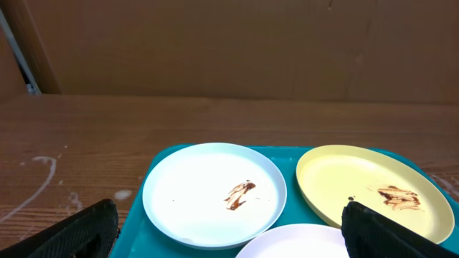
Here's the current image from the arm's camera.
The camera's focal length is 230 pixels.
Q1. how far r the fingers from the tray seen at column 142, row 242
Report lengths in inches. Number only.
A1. 8.2

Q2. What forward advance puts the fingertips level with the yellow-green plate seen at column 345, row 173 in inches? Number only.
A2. 8.9

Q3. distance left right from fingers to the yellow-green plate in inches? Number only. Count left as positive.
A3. -7.1

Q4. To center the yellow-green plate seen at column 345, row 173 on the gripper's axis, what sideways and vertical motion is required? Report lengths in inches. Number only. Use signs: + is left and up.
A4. [-7.1, -5.9]

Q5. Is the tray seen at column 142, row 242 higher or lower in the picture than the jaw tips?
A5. lower

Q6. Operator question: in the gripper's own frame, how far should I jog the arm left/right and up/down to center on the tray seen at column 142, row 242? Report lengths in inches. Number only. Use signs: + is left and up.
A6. [3.8, -6.0]

